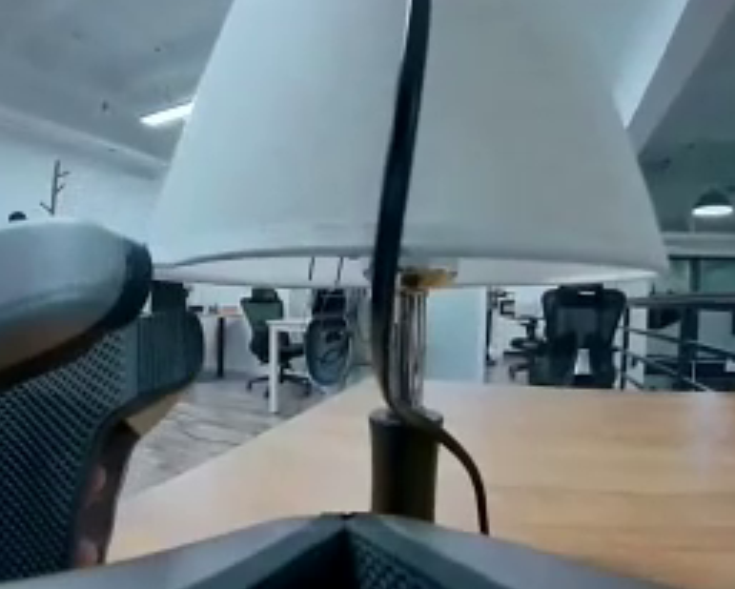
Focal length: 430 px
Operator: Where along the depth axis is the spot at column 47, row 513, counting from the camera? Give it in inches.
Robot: Estimated at 3.2 in.
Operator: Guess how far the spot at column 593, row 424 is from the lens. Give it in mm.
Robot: 591 mm, roughly.
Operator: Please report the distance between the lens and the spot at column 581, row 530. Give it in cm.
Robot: It's roughly 30.5 cm from the lens.
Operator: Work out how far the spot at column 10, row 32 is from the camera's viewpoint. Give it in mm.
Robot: It's roughly 3037 mm from the lens.
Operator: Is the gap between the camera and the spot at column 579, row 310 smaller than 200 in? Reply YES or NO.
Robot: YES
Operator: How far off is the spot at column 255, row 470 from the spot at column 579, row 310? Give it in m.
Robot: About 2.855 m.
